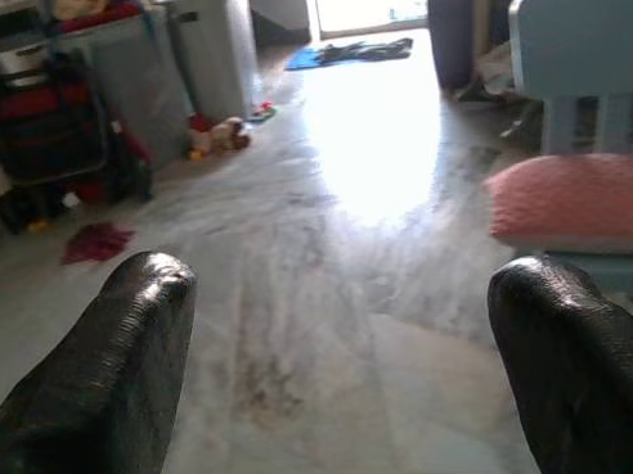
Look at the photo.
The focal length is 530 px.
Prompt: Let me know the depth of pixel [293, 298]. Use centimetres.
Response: In camera coordinates, pixel [293, 298] has a depth of 129.3 centimetres.

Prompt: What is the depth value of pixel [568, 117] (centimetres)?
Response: Pixel [568, 117] lies at roughly 96.6 centimetres from the camera.

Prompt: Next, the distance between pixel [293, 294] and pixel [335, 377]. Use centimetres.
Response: Pixel [335, 377] lies at a distance from pixel [293, 294] of about 29.0 centimetres.

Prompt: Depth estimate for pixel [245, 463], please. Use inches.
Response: The depth of pixel [245, 463] is 36.7 inches.

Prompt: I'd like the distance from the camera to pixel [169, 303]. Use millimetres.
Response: Pixel [169, 303] sits 86 millimetres from the camera.

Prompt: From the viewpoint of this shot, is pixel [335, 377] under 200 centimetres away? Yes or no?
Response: yes

